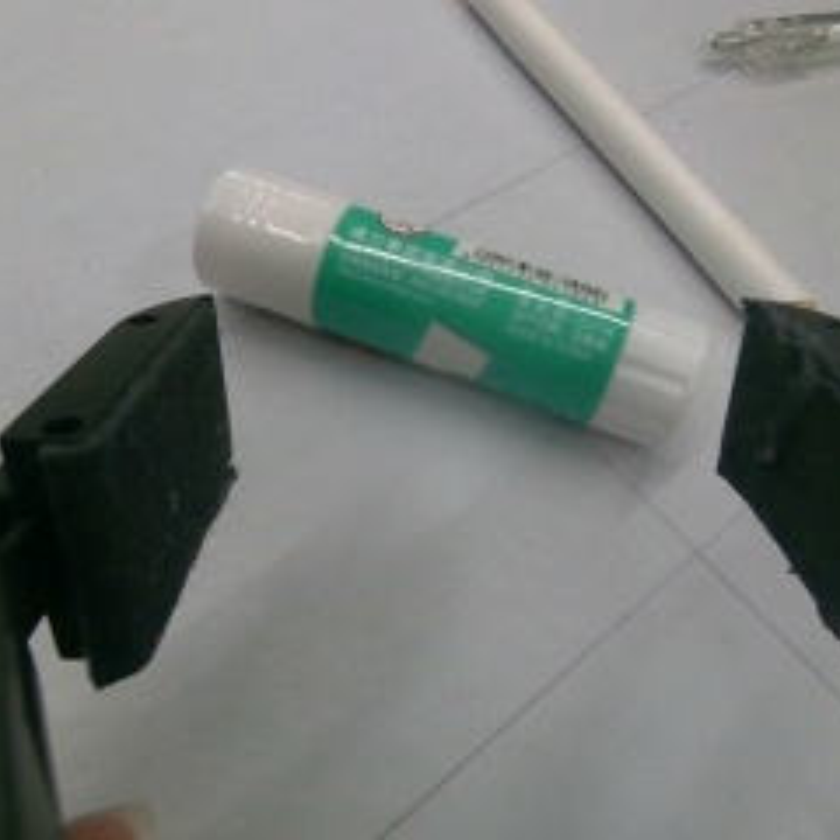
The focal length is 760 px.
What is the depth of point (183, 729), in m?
0.117
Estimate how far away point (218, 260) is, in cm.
14.5
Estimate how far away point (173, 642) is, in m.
0.124
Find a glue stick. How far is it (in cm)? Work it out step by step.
Location: (446, 306)
Endpoints: (197, 218), (689, 391)
Apparent size = sqrt((689 - 197)^2 + (391 - 218)^2) = 522 px
Real size ≈ 9.5 cm
Depth = focal length * real size / apparent size = 760 * 9.5 / 522 = 13.8 cm
